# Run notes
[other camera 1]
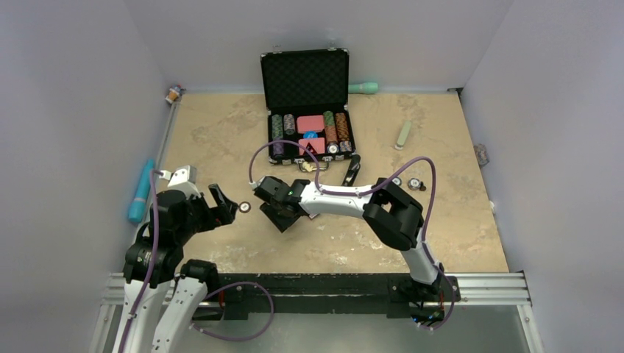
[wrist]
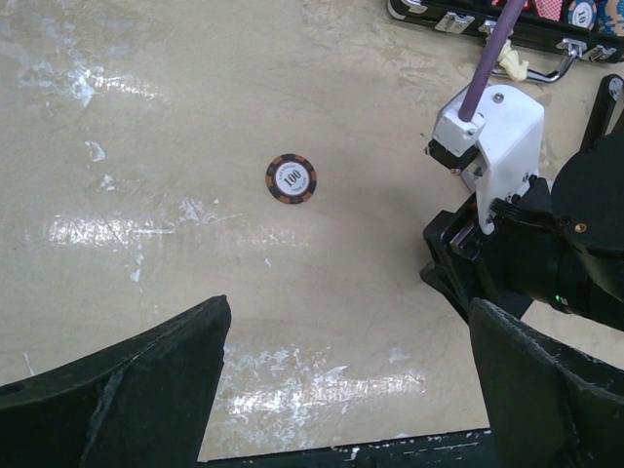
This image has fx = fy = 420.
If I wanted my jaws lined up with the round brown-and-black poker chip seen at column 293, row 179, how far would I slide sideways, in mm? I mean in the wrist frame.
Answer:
left 54 mm
